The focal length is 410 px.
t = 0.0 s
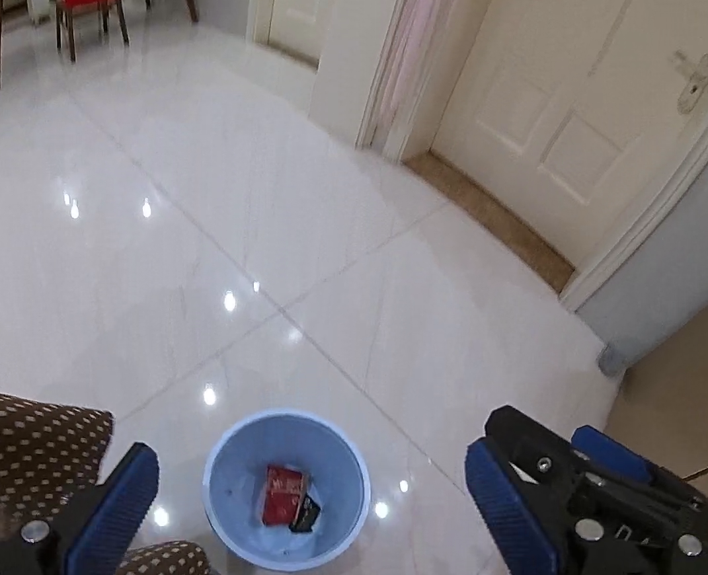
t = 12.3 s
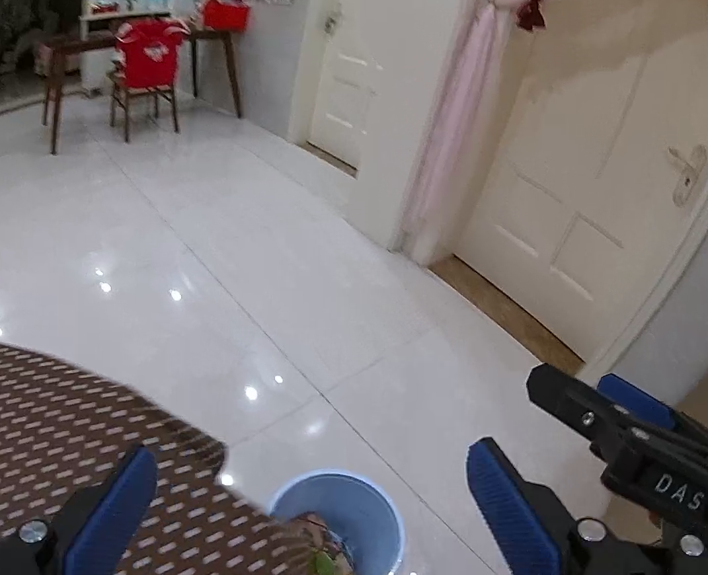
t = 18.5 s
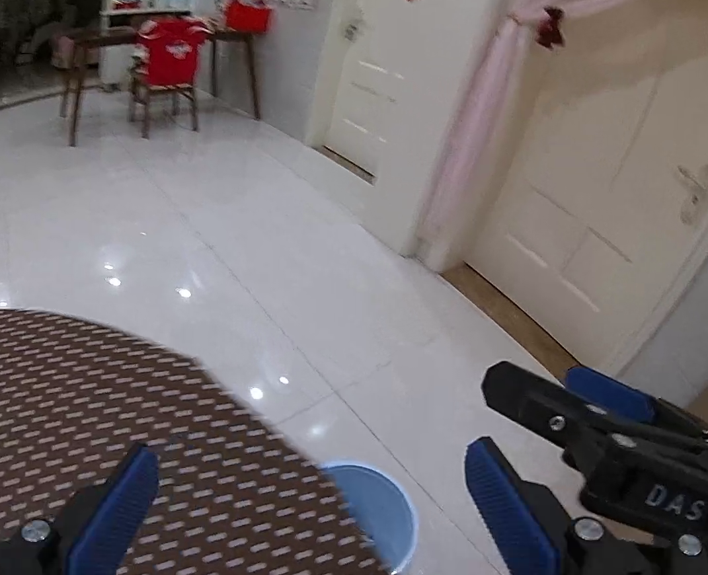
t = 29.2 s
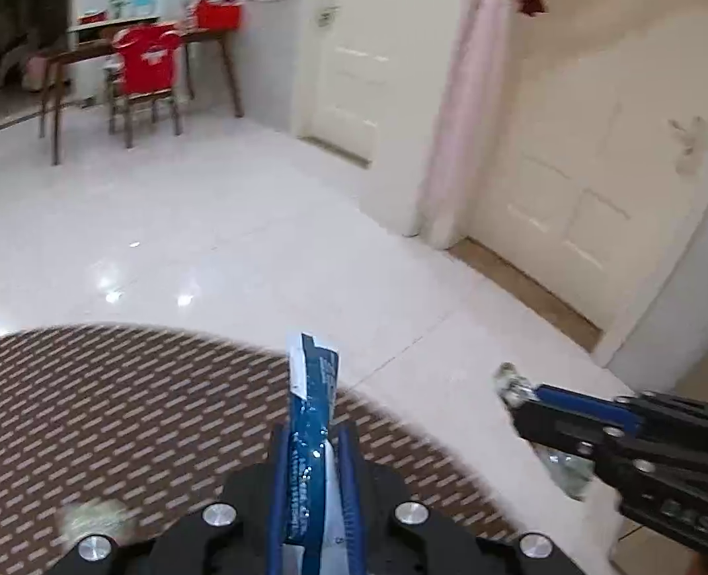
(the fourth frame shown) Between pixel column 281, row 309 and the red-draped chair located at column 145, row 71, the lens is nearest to pixel column 281, row 309.
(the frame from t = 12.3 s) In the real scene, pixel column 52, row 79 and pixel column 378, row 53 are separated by 95 inches, point to point.
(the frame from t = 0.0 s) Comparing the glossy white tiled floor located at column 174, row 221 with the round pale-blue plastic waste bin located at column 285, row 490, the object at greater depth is the glossy white tiled floor.
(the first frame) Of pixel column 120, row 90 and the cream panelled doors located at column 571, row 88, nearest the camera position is the cream panelled doors located at column 571, row 88.
